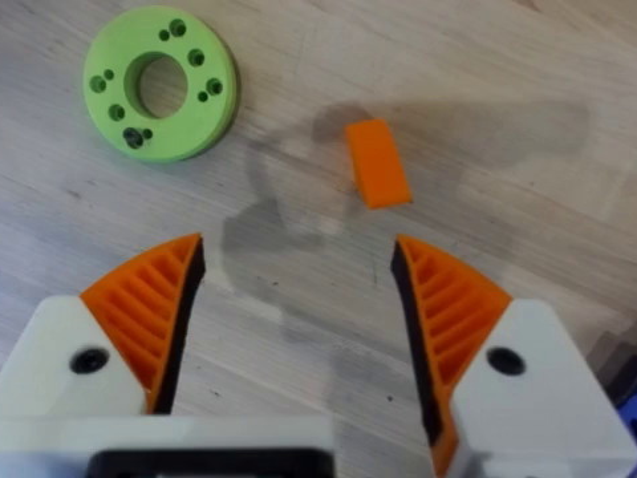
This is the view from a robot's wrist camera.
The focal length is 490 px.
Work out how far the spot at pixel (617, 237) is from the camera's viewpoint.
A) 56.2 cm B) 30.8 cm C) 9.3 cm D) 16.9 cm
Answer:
B) 30.8 cm
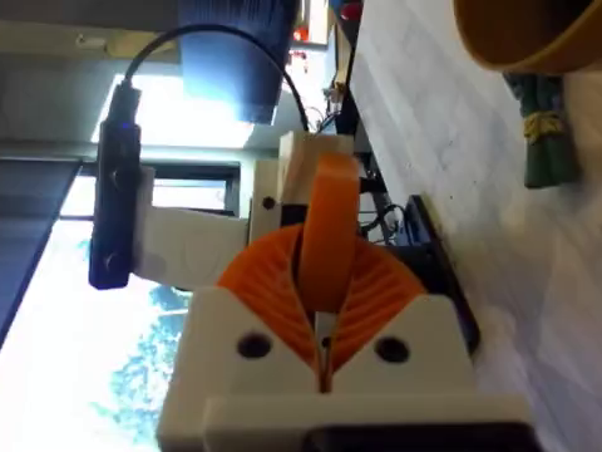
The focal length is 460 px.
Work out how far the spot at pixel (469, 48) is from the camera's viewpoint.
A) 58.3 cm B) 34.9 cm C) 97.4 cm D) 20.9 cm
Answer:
D) 20.9 cm
